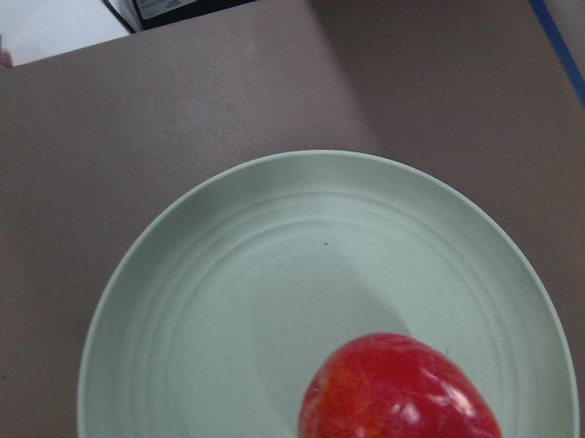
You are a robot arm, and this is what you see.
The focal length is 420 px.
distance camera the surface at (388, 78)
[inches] 11.0 inches
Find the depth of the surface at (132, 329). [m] 0.217 meters
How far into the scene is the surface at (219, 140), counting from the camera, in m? 0.262 meters
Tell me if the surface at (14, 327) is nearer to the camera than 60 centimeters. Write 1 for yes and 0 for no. 1
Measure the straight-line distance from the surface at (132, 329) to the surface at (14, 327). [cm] 7.0 centimeters
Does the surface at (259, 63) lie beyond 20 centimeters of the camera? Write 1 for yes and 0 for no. 1
